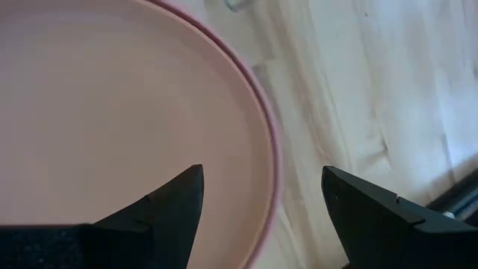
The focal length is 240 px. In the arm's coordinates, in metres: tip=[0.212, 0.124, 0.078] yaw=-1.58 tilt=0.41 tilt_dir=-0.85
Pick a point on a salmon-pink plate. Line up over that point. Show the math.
Salmon-pink plate: at (133, 103)
Where the gripper would land: (222, 149)
Error right in the image ≈ -0.063 m
Error up in the image ≈ 0.034 m
Image right, in the arm's axes = (cos(yaw), sin(yaw)) = (cos(-1.58), sin(-1.58)) = (-0.009, -1.000)
Image up, in the arm's axes = (-sin(yaw), cos(yaw)) = (1.000, -0.009)
Move = error right × image right + error up × image up = -0.063 × (-0.009, -1.000) + 0.034 × (1.000, -0.009) = (0.035, 0.063) m
Target = tip + move = (0.212, 0.124) + (0.035, 0.063) = (0.247, 0.187) m
Length of the move = √(0.035² + 0.063²) = 0.072 m
Already lined up (within 0.02 m)? 0.072 ≥ 0.02, so no
